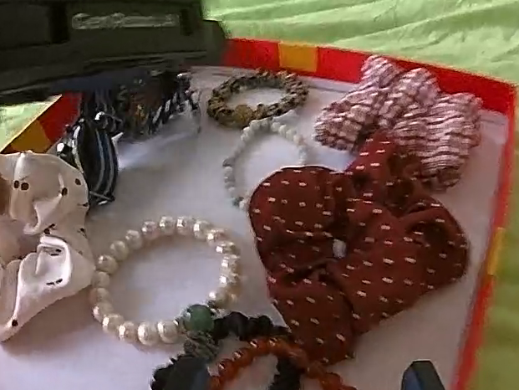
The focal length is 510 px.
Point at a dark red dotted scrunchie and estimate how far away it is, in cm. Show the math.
Position in the image: (407, 248)
Opposite edges: (296, 167), (397, 312)
Size in the image = √((397 − 296)² + (312 − 167)²) = 177 px
True size ≈ 6.9 cm
Depth = focal length × true size / size in the image = 510 × 6.9 / 177 = 19.9 cm
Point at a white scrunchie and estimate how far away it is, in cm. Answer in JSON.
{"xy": [41, 252], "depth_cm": 21.2}
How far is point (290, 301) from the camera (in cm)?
18.0
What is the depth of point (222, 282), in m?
0.21
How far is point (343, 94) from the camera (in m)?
0.30
